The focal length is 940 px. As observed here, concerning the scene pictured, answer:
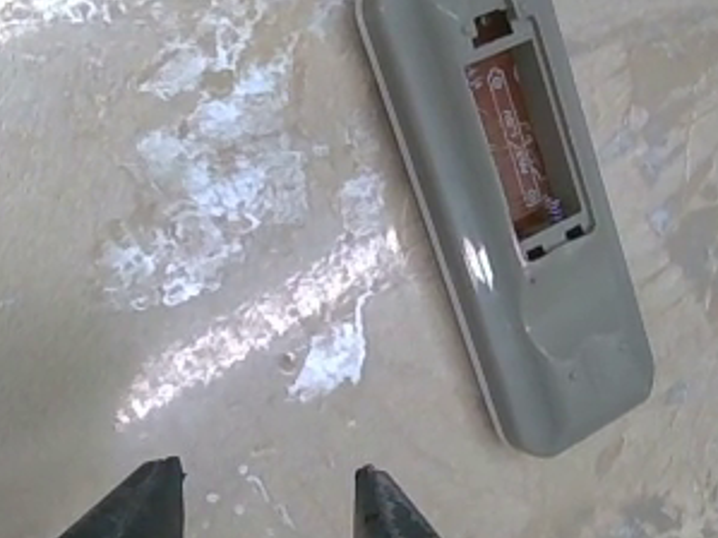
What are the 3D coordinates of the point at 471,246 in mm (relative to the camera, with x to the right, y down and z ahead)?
(28, -5, 234)

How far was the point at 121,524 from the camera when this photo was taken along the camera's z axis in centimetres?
10.9

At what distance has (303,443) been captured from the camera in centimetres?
23.4

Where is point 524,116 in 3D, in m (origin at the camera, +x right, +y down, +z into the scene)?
(0.041, -0.037, 0.235)

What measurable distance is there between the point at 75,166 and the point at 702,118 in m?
0.185

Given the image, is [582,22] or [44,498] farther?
[582,22]

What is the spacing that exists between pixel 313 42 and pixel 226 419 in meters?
0.094

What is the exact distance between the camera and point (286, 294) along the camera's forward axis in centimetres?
23.1

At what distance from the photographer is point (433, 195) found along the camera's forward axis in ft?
0.766

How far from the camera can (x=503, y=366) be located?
24.2 centimetres

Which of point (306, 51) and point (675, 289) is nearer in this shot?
point (306, 51)

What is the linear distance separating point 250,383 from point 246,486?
26 millimetres

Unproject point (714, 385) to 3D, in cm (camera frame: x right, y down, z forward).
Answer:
(11.1, 3.7, 29.6)

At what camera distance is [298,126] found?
0.230m

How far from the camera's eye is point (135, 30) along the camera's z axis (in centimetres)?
21.2

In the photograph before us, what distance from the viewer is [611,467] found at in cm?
27.9

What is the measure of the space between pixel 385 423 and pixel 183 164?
0.278ft

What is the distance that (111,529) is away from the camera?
10.7 centimetres

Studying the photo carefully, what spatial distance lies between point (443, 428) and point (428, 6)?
10.9 cm

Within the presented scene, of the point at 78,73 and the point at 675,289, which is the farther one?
the point at 675,289

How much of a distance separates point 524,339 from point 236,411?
0.075 metres

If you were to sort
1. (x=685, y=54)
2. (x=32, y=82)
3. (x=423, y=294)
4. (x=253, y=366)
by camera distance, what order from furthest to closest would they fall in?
(x=685, y=54) > (x=423, y=294) > (x=253, y=366) > (x=32, y=82)

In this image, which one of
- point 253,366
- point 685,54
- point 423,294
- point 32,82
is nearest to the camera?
point 32,82
